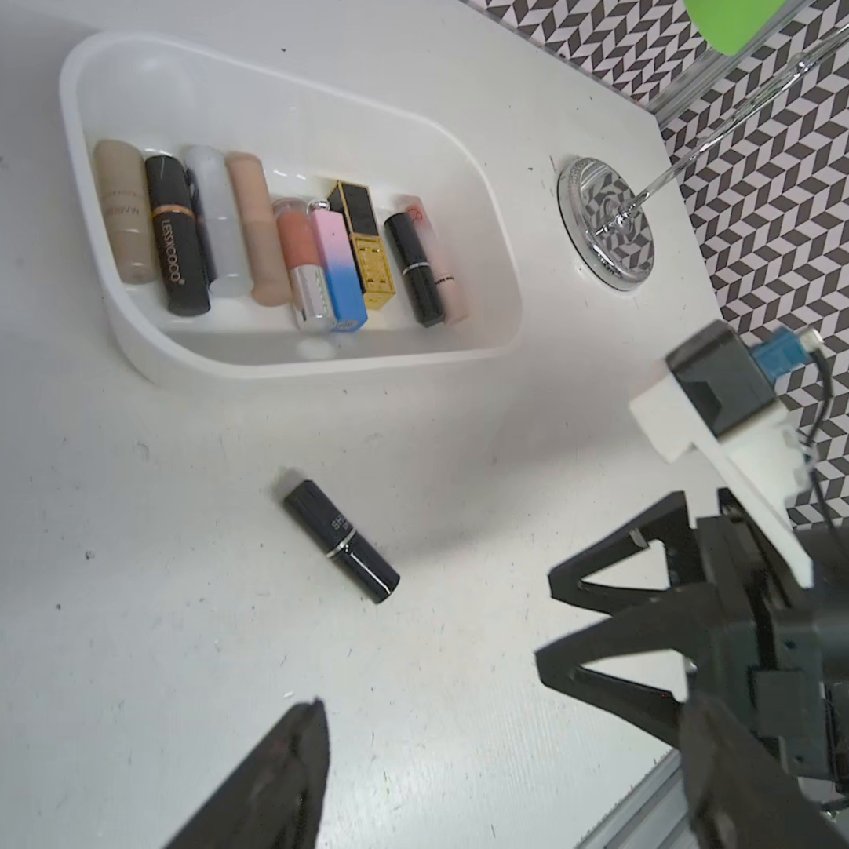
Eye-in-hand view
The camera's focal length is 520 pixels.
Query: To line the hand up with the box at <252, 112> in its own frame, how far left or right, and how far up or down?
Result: left: 13.5 centimeters / up: 9.7 centimeters
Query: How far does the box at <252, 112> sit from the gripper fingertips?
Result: 33.4 centimeters
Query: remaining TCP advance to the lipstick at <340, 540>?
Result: 17.1 centimeters
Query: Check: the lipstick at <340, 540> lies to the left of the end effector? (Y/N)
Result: Y
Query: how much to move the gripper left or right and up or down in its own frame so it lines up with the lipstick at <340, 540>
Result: left: 7.8 centimeters / down: 10.5 centimeters
